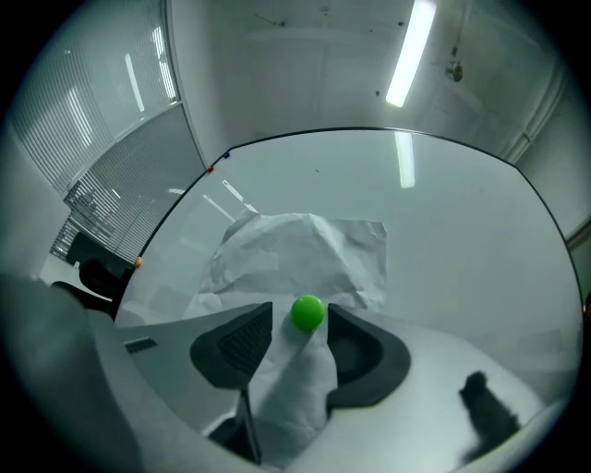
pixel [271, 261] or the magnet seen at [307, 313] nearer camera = magnet seen at [307, 313]
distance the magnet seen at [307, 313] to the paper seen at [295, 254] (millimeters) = 62
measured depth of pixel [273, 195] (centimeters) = 22.8
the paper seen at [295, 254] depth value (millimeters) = 149
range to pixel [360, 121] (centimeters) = 152.7
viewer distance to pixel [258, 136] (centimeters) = 222.0
